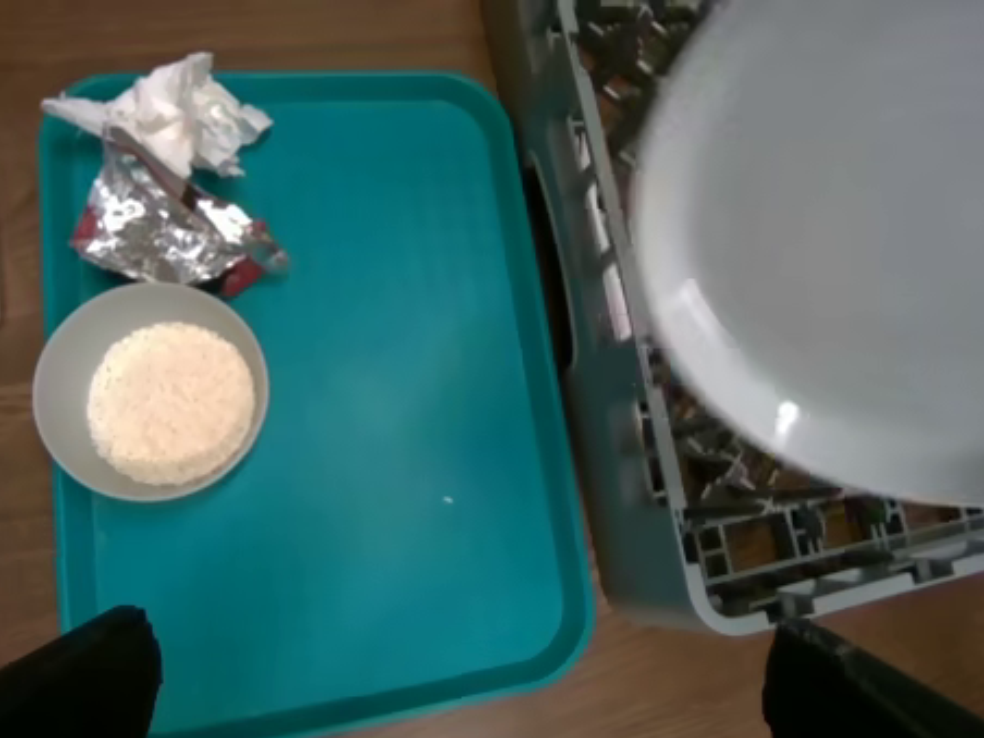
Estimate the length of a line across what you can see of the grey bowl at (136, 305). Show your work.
True size ≈ 12.1 cm
Edge pixels: (151, 284), (151, 499)
Apparent size = 499 - 284 = 215 px
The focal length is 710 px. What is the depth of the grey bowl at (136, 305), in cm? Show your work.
Depth = focal length * true size / apparent size = 710 * 12.1 / 215 = 40.0 cm
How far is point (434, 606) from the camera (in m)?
0.433
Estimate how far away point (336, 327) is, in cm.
45.4
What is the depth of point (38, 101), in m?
0.445
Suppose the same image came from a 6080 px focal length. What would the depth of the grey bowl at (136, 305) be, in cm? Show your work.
Depth = focal length * true size / apparent size = 6080 * 12.1 / 215 = 342.2 cm
